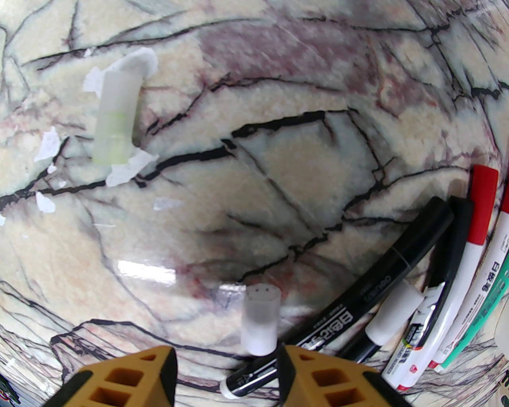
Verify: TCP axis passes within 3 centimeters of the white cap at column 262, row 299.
yep
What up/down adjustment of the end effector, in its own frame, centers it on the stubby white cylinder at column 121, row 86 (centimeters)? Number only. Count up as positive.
8.5
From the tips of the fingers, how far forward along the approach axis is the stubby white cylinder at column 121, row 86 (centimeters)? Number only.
4.7
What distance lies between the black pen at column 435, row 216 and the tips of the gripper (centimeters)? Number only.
9.5
